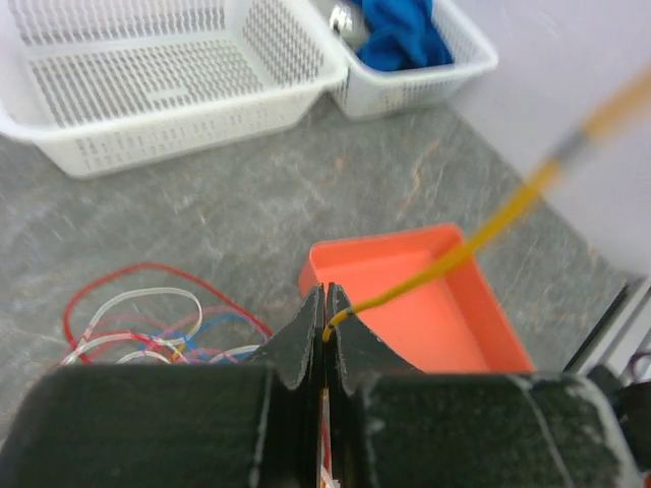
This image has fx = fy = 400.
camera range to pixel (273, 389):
0.039m.
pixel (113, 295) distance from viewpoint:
0.361m.
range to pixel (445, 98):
0.636m.
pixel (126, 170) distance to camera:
0.429m.
